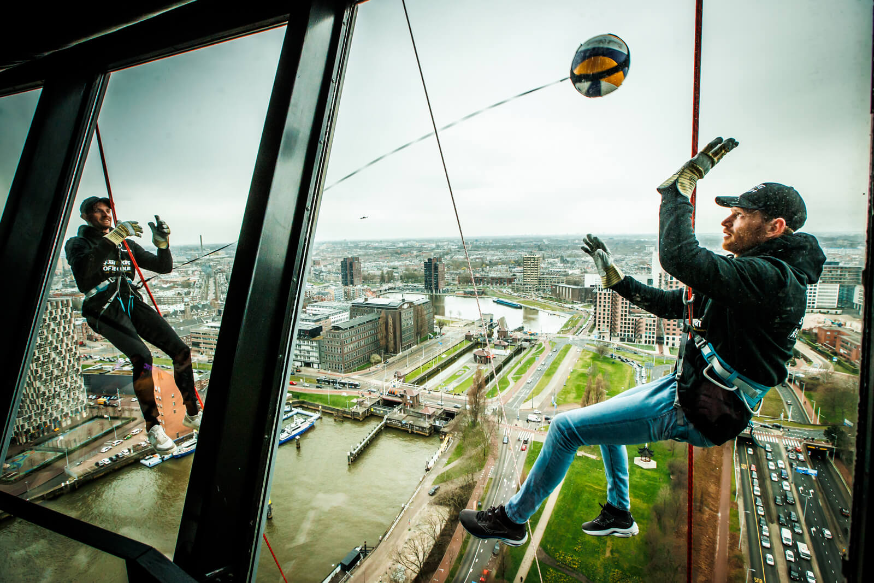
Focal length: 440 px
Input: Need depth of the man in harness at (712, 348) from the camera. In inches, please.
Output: 43.8 inches
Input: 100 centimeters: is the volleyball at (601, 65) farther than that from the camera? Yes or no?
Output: yes
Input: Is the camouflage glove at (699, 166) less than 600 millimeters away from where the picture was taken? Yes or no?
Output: no
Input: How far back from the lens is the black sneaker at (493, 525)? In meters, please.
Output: 1.485 meters
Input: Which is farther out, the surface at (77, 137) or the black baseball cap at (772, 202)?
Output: the surface at (77, 137)
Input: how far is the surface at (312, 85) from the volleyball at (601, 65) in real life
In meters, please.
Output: 0.891 meters
